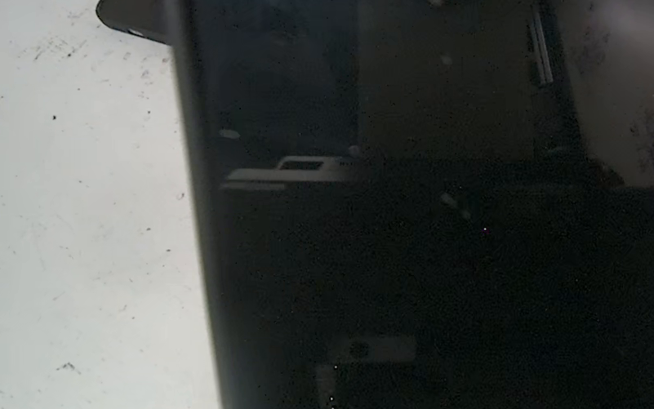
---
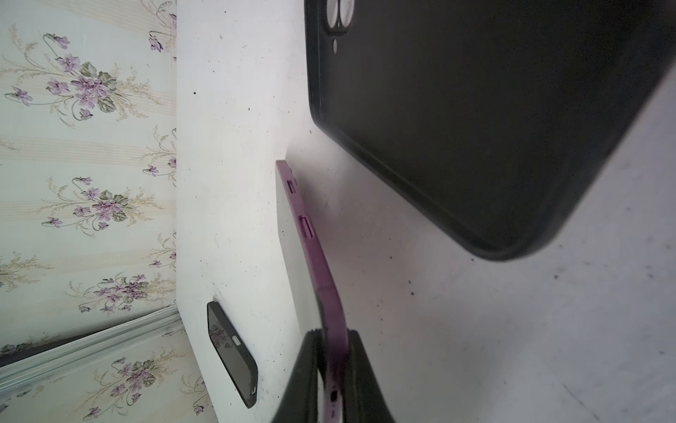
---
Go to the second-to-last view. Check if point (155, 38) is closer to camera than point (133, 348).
No
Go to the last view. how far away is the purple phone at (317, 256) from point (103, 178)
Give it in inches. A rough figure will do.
About 22 inches
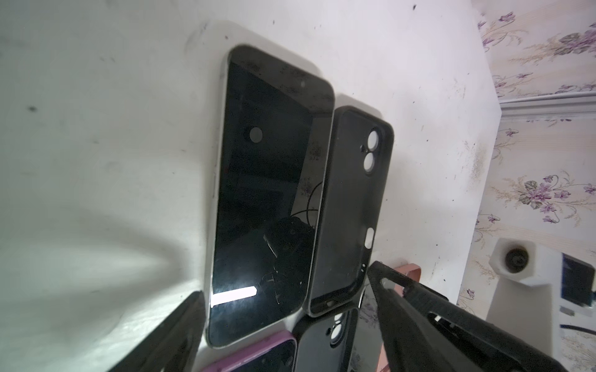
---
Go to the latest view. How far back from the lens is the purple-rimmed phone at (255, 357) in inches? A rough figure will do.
About 5 inches
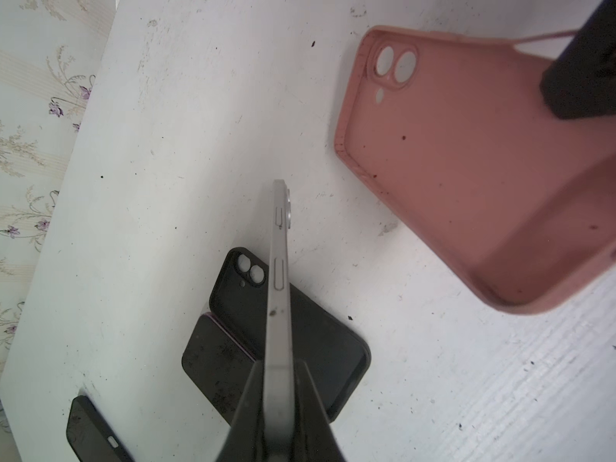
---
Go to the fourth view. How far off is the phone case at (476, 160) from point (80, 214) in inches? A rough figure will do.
About 20 inches
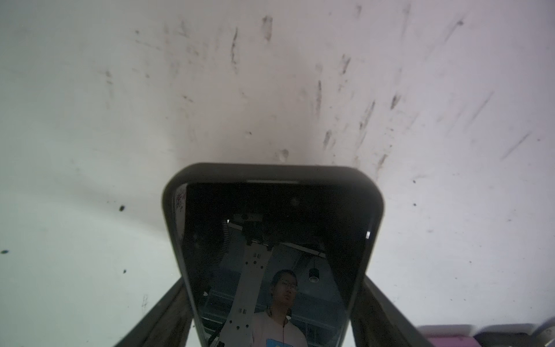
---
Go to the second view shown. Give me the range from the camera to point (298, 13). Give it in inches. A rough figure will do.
About 7 inches
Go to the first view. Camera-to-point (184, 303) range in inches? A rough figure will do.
About 12 inches
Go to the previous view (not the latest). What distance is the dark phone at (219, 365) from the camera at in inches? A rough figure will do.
About 10 inches
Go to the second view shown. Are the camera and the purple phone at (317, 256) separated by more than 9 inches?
No
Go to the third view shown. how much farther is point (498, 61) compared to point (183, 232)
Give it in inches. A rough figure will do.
About 14 inches
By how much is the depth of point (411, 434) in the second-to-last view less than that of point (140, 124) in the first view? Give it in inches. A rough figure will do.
7 inches
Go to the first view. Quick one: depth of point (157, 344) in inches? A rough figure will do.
About 12 inches
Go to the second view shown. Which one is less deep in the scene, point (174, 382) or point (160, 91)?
Point (160, 91)
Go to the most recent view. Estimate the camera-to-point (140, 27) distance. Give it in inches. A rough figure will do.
About 3 inches
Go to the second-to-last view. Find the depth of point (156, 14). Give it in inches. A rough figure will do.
About 12 inches
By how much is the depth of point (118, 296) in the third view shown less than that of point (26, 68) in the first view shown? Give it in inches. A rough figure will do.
13 inches
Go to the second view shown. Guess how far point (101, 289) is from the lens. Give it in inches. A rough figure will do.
About 22 inches
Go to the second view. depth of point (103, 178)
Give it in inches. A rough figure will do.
About 18 inches
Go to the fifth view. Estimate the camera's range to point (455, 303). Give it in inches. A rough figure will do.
About 6 inches
